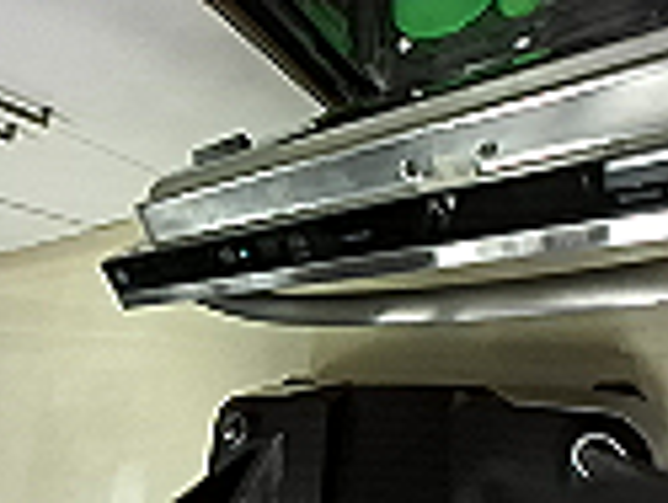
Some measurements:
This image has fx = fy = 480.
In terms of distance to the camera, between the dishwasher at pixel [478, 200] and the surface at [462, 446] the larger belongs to the surface at [462, 446].
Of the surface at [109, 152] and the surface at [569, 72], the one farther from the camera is the surface at [109, 152].
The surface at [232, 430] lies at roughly 81 cm from the camera.
